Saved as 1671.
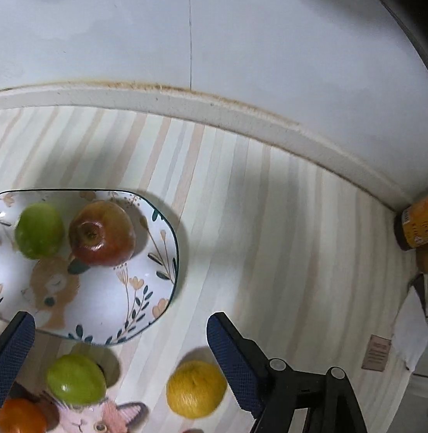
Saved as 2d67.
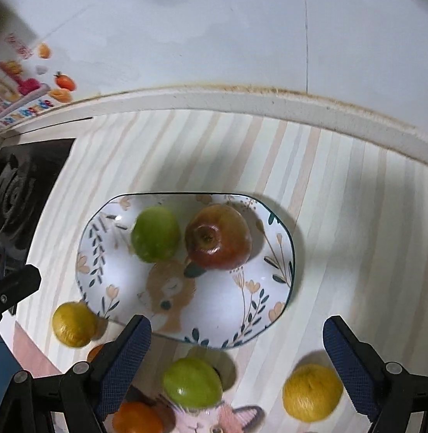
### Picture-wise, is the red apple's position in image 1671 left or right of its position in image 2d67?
left

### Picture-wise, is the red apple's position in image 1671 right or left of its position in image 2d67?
left

